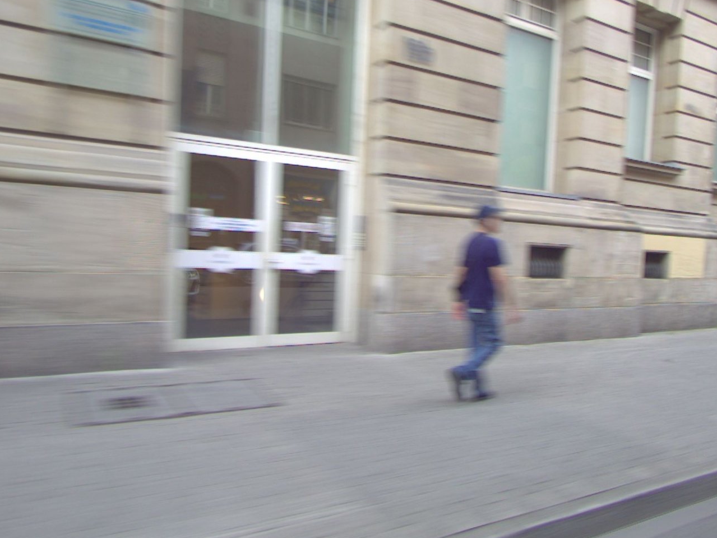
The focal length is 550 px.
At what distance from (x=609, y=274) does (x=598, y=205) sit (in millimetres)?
1116

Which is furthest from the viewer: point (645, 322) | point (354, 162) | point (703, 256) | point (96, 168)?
point (703, 256)

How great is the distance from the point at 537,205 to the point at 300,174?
16.3 ft

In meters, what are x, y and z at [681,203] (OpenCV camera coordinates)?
(6.45, -1.25, 11.10)

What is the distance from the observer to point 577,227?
8717 millimetres

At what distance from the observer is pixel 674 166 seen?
10658mm

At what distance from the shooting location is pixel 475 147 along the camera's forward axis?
792 cm

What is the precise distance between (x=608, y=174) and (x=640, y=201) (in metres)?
1.49

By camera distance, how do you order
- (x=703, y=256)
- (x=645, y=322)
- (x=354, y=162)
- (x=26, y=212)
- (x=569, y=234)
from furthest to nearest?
(x=703, y=256)
(x=645, y=322)
(x=569, y=234)
(x=354, y=162)
(x=26, y=212)

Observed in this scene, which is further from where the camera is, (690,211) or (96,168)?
(690,211)

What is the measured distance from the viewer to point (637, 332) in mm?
9351

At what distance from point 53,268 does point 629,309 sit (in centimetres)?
872

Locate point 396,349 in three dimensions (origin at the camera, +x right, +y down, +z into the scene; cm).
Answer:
(47, 98, 697)

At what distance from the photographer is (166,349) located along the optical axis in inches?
246

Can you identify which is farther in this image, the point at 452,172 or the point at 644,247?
the point at 644,247

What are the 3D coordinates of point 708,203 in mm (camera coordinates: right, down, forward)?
(8152, -1469, 12943)

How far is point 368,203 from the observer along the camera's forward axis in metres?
7.24

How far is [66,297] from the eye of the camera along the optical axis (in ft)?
16.7

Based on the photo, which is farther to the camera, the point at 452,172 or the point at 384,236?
the point at 452,172

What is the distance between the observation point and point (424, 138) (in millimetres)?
7443

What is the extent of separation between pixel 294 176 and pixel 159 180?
242 inches

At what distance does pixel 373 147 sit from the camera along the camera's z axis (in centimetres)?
721

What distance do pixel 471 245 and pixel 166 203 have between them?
3419mm
